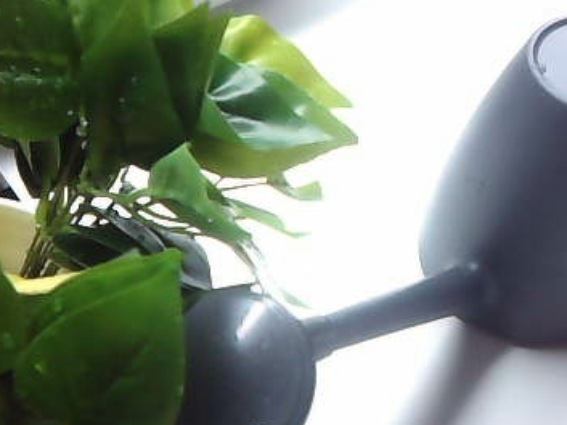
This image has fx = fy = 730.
How far does the camera sit from the surface at (196, 363) (metres)? -> The depth is 0.229 metres.
Taking 0.1 metres as the threshold, is the surface at (100, 89) beyond it from the camera? -> Yes.
Guess how far the surface at (509, 364) is from the lens. Measure in metres. -> Looks like 0.439 metres.
